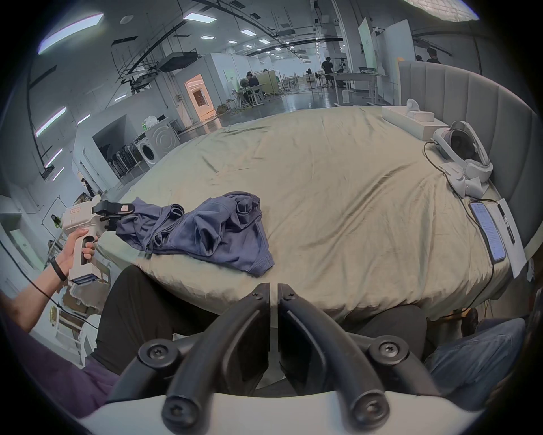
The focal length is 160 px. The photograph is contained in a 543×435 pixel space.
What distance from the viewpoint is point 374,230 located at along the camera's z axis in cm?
24.0

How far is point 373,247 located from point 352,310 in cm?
10.2

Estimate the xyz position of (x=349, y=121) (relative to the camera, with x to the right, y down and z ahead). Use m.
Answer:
(0.362, -0.446, 0.606)

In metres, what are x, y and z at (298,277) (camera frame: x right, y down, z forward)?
(0.039, 0.087, 0.222)

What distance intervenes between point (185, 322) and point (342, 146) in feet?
2.432

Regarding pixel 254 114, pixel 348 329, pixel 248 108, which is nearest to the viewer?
pixel 348 329

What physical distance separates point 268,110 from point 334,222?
4591 millimetres

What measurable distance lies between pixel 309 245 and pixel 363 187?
0.186 metres

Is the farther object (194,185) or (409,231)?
(194,185)

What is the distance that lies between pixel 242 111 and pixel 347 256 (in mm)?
5883

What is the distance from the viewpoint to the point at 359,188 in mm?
312

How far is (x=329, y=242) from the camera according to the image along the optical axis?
0.815ft

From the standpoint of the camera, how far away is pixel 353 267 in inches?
8.26

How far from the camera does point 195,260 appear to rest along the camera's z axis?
0.949ft

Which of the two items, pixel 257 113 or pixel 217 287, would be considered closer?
pixel 217 287

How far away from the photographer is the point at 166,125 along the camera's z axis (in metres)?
2.164

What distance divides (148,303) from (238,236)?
0.303 m

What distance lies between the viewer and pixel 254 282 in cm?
23.4

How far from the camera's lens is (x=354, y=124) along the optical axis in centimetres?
57.0

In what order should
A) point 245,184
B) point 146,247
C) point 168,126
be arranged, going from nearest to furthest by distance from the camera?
point 146,247 < point 245,184 < point 168,126

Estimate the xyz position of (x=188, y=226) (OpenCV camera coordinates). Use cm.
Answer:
(-16.3, 1.7, 29.1)

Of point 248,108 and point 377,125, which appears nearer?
point 377,125

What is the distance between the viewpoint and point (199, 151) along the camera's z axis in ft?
2.691
